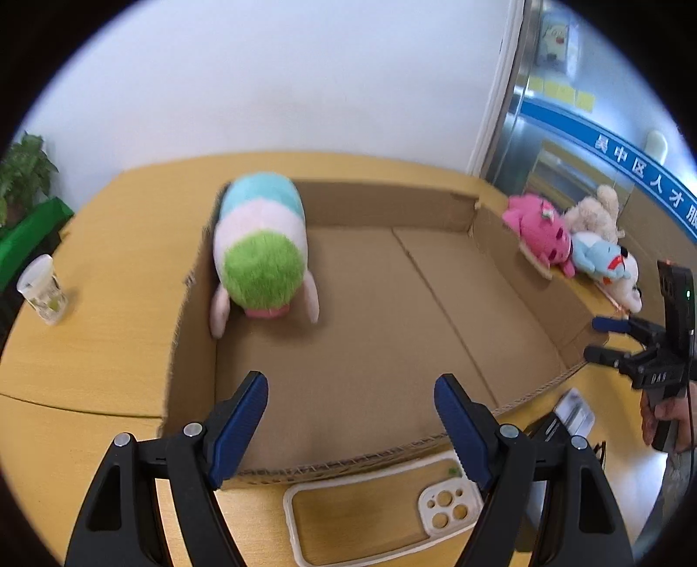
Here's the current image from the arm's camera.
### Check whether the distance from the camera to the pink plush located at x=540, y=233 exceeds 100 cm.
no

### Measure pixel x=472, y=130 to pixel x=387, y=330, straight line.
Looks like 98 cm.

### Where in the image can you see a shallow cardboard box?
x=453, y=210

